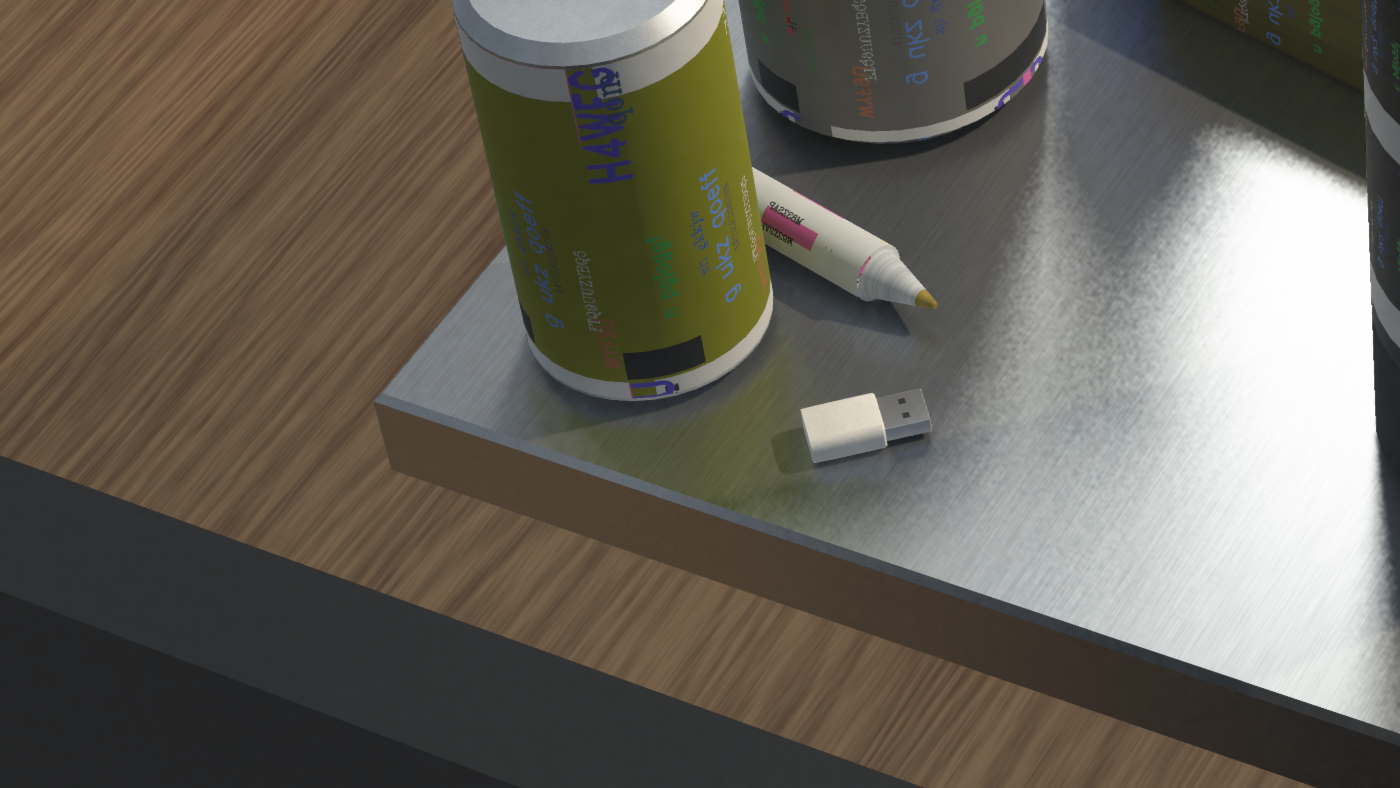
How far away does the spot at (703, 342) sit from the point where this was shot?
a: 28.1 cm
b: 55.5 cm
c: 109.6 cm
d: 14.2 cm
c
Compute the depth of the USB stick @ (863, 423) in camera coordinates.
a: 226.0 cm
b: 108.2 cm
b
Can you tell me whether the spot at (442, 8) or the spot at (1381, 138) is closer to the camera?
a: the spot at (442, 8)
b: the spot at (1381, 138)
b
